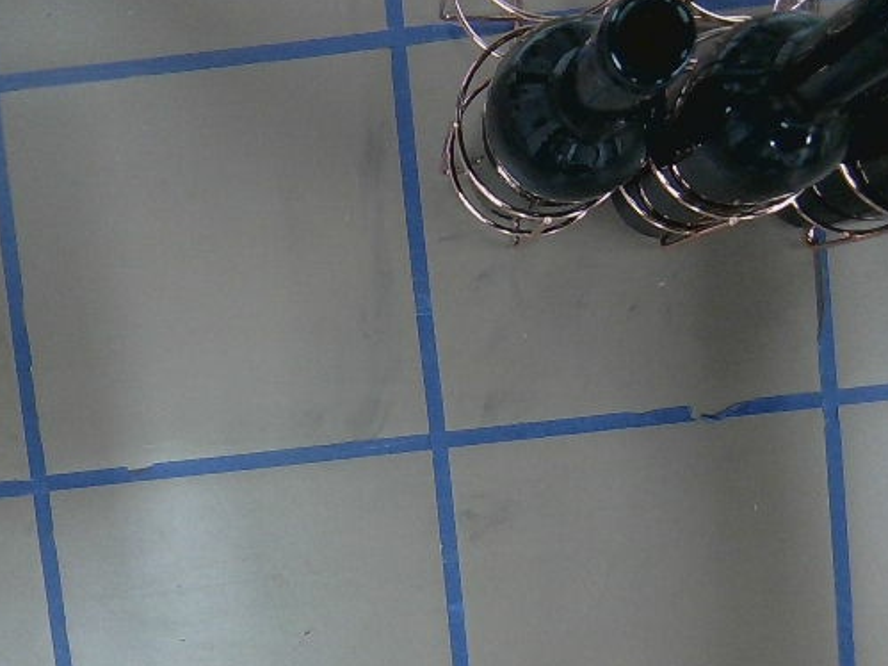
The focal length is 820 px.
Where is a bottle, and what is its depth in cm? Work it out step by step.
Location: (570, 104)
Opposite edges: (509, 54), (653, 117)
Apparent size = √((653 − 509)² + (117 − 54)²) = 157 px
Physical size ≈ 6.1 cm
Depth = focal length × physical size ÷ apparent size = 820 × 6.1 ÷ 157 = 31.9 cm
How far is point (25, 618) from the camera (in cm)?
50.5
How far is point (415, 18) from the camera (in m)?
0.480
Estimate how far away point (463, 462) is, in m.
0.498
